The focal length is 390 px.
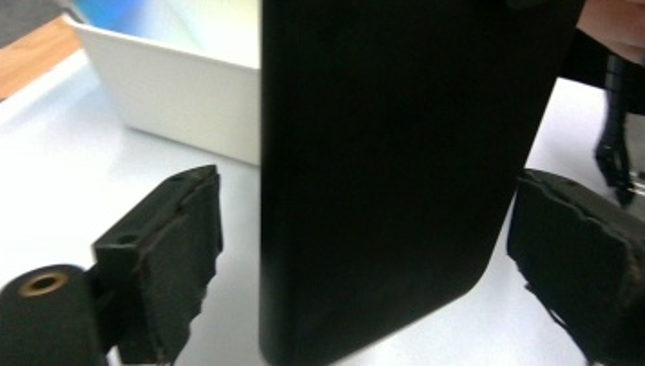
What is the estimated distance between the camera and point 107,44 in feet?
0.814

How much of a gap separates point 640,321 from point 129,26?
32.1cm

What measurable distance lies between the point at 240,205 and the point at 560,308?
0.736 feet

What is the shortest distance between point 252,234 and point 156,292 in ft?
0.659

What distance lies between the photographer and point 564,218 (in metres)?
0.081

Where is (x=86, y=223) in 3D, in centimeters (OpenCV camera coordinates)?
(-15.7, 2.7, 26.3)

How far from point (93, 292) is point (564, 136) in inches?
15.11

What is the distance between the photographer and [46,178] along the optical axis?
285 millimetres

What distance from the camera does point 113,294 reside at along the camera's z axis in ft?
0.209

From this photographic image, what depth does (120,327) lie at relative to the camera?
66 mm

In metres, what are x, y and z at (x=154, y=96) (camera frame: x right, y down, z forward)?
(-0.116, -0.060, 0.274)

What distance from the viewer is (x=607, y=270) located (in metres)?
0.070

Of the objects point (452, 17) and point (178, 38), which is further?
point (178, 38)

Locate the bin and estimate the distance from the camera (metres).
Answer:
[185, 87], 0.256 metres

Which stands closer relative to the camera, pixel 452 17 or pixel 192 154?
pixel 452 17

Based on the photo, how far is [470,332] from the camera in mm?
230

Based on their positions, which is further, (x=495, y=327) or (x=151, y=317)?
(x=495, y=327)

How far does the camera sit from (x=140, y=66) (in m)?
0.254

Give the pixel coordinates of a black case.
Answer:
(390, 158)
